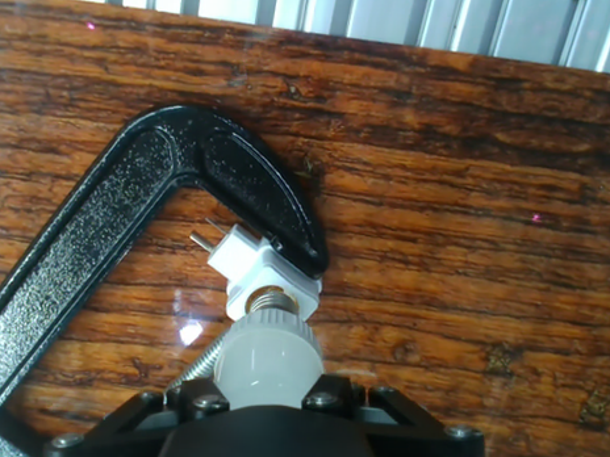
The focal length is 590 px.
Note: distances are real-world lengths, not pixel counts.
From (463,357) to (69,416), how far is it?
268 mm

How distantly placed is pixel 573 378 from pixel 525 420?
1.69 inches

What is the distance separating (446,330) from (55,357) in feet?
0.833

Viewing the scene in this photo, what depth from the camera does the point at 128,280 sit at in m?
0.367

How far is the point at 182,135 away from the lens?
12.64 inches

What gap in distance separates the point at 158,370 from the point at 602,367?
289mm

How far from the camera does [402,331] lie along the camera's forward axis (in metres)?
0.384

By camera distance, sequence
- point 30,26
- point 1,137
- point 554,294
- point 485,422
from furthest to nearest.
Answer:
point 485,422 > point 554,294 > point 1,137 > point 30,26

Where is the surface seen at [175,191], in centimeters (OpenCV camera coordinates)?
(-7.6, -2.2, 34.6)

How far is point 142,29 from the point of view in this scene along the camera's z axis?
31.5 cm

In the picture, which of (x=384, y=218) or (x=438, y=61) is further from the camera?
(x=384, y=218)

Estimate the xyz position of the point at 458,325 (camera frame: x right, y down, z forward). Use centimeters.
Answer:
(9.7, 6.1, 38.3)

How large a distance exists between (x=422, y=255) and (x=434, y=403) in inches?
4.30

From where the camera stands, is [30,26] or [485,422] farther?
[485,422]

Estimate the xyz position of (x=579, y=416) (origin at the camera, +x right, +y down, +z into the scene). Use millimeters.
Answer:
(183, 126, 410)

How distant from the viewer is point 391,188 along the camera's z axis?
34.9 cm

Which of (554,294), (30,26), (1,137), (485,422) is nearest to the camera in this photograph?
(30,26)

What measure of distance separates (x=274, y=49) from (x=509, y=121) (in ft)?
0.449

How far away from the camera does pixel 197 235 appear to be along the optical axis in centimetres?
34.8

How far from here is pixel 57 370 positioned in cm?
38.9

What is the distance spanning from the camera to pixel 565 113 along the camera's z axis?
337mm

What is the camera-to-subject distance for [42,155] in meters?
0.338

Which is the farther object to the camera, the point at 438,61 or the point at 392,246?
the point at 392,246
